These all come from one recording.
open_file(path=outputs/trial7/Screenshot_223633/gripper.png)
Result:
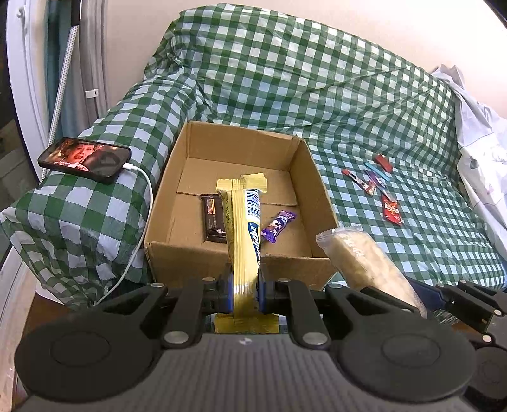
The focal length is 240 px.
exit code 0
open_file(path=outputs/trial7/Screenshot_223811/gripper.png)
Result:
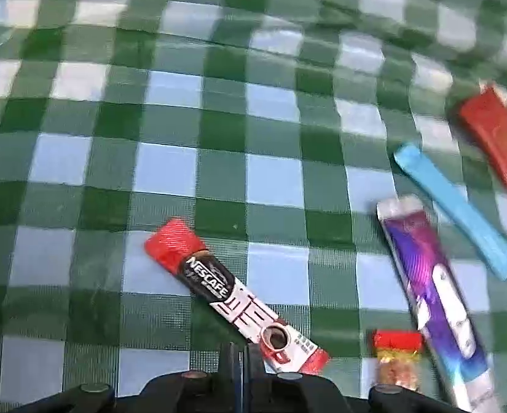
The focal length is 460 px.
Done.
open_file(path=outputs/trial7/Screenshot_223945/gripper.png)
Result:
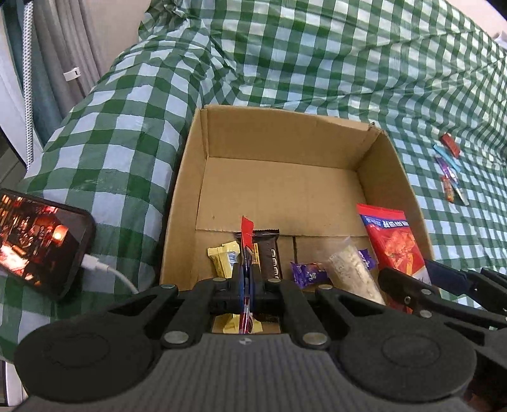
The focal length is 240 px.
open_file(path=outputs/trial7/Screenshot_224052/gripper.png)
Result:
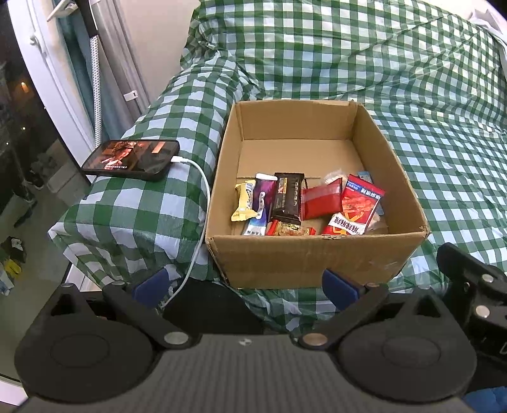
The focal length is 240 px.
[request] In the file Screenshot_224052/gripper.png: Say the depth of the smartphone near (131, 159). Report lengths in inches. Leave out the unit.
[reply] 11.8
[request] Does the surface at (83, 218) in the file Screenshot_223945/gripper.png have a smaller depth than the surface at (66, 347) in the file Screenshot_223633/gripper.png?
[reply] Nope
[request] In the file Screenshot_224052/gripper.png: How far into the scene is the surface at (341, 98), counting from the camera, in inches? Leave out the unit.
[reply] 25.3
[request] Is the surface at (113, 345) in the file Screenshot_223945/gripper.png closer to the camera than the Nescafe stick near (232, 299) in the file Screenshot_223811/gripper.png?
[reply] Yep
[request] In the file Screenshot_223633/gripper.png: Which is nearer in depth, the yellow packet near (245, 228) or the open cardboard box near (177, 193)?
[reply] yellow packet
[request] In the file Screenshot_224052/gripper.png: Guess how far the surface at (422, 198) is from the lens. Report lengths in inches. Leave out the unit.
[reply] 15.9
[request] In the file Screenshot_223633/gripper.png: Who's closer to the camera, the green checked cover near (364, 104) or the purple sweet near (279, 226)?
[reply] purple sweet
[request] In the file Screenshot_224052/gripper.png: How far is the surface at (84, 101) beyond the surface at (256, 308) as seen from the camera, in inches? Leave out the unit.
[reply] 12.7
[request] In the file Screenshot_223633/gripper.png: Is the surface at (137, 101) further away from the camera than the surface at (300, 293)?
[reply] Yep
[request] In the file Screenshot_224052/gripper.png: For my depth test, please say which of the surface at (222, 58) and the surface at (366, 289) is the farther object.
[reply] surface at (222, 58)
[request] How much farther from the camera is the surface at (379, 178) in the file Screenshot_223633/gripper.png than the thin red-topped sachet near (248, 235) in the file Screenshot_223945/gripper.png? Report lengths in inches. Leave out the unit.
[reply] 21.4
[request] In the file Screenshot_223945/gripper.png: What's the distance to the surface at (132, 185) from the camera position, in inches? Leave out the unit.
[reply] 8.2
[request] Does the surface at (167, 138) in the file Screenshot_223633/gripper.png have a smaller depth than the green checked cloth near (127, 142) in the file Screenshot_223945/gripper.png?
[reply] Nope
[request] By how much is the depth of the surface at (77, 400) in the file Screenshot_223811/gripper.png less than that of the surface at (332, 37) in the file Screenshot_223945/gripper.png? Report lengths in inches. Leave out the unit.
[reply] 12.9
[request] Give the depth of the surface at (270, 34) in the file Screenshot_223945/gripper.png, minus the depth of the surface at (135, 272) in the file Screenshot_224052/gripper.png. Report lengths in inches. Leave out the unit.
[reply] 4.6
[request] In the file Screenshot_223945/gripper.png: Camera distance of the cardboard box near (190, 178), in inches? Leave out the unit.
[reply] 10.6
